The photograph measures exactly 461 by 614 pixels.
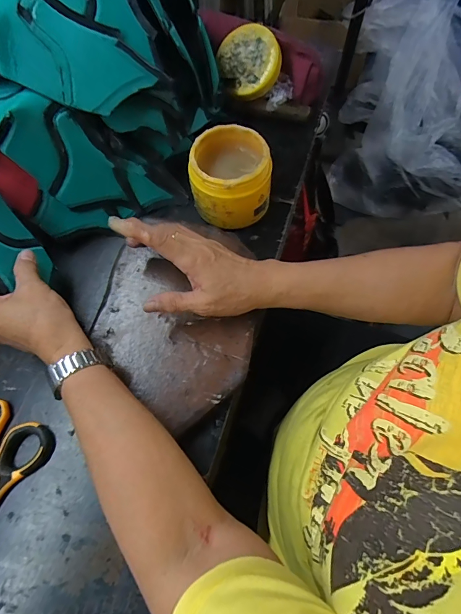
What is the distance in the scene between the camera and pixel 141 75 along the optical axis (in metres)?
0.38

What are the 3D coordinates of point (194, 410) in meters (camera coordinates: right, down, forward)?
(-0.035, 0.103, 0.360)

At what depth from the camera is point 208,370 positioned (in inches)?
14.67

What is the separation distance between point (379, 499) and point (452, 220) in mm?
1384

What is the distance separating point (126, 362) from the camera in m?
0.38

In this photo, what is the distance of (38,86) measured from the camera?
14.18 inches

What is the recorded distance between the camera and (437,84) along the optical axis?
1.18 meters

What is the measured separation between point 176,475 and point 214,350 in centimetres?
13.2

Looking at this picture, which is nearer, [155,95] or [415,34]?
[155,95]

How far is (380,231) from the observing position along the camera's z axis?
4.305 feet

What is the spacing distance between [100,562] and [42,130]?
41.9 centimetres

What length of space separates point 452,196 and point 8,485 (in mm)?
1460

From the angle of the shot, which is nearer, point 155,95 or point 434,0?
point 155,95

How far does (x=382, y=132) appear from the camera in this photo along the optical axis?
1237 millimetres

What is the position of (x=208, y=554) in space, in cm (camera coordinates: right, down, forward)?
(-1.5, 17.2, 25.3)

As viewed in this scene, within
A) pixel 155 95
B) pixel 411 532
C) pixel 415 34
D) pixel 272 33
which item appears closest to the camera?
pixel 411 532

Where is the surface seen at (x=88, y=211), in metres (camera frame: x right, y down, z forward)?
(-0.173, -0.117, 0.443)

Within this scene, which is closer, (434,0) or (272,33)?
(272,33)

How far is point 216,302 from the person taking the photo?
0.35 m

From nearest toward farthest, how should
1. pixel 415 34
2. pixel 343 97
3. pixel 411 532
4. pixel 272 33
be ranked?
pixel 411 532
pixel 272 33
pixel 415 34
pixel 343 97

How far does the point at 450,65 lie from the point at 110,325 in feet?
4.63

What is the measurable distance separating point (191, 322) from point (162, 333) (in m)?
0.03

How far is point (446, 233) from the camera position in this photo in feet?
4.41
